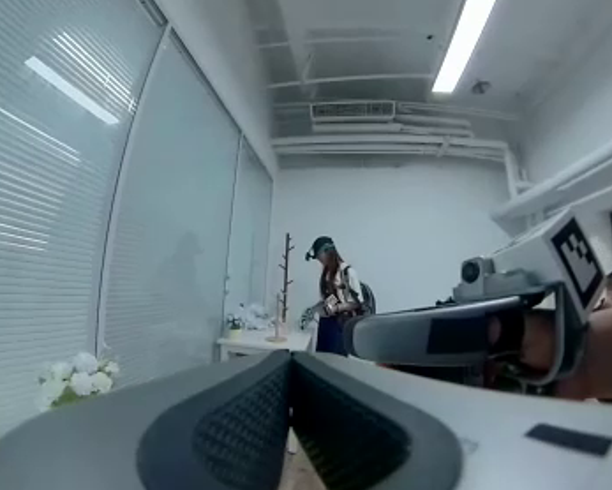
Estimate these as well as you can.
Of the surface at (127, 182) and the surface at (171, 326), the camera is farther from the surface at (171, 326).
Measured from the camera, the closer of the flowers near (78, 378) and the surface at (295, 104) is the flowers near (78, 378).
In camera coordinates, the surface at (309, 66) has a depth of 8.0 ft.
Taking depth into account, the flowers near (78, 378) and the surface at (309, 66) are 9.8 ft apart.
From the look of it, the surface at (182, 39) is 3.6 ft from the camera.
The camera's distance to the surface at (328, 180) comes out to 10.8 ft.
